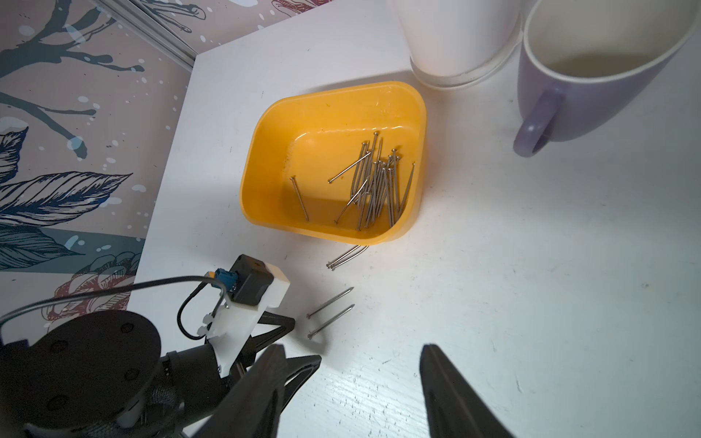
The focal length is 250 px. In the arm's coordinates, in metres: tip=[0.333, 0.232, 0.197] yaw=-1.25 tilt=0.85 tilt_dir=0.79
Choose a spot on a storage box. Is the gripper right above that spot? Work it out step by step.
Storage box: pixel (325, 114)
Where the gripper would land: (433, 315)
Error right in the picture ≈ -0.115 m
Error up in the picture ≈ 0.236 m
Picture right, in the arm's axes = (cos(yaw), sin(yaw)) = (cos(-1.25), sin(-1.25)) = (0.315, -0.949)
Picture up, in the arm's axes = (-sin(yaw), cos(yaw)) = (0.949, 0.315)
Move = error right × picture right + error up × picture up = -0.115 × (0.315, -0.949) + 0.236 × (0.949, 0.315) = (0.188, 0.183) m
New position = tip + move = (0.333, 0.232) + (0.188, 0.183) = (0.521, 0.415) m
Distance to move = √(0.188² + 0.183²) = 0.262 m
Lined up (within 0.02 m)? 0.262 ≥ 0.02, so no
